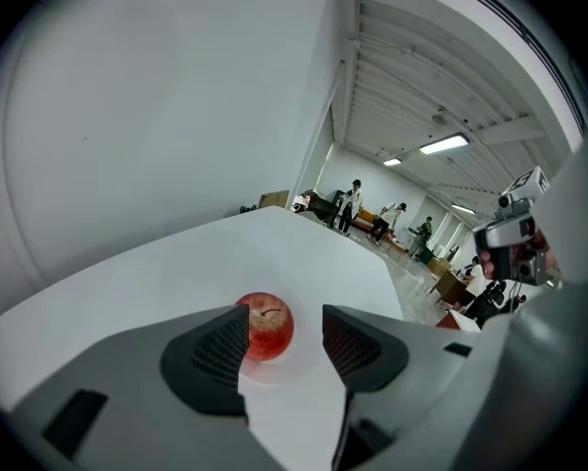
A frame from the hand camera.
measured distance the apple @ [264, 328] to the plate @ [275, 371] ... 0.081 m
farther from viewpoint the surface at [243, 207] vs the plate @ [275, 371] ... The surface at [243, 207]
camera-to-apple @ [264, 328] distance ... 0.133 m
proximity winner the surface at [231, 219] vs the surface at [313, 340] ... The surface at [313, 340]
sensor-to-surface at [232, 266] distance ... 0.287 m
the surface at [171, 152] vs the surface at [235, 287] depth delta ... 0.037 m
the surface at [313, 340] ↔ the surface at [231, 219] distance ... 0.414 m
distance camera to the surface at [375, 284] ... 0.413 m
